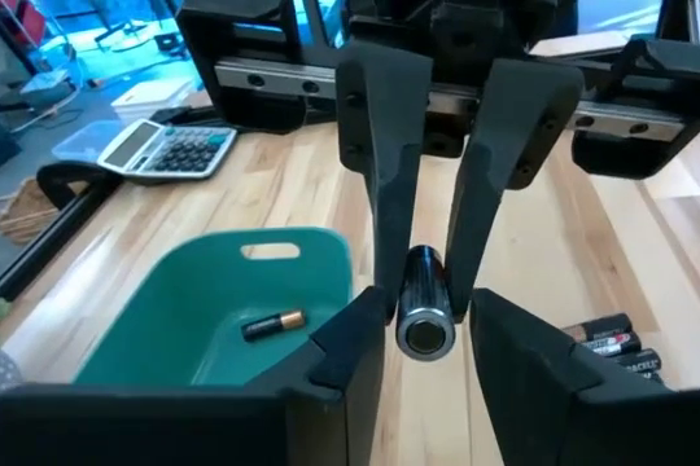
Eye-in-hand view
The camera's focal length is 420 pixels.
(1) If a robot wrongly reported which side of the silver-and-black battery at x=424, y=332 the black-and-copper battery at x=287, y=321 is on, what did it report, left or right?
Solution: right
(2) In this frame rotated by 180 degrees, is the black-and-copper battery at x=287, y=321 to the left or right of the silver-and-black battery at x=424, y=332?
Solution: right
(3) If both were identical tools, which would look larger to this wrist camera, the silver-and-black battery at x=424, y=332 or the black-and-copper battery at x=287, y=321?
Solution: the silver-and-black battery
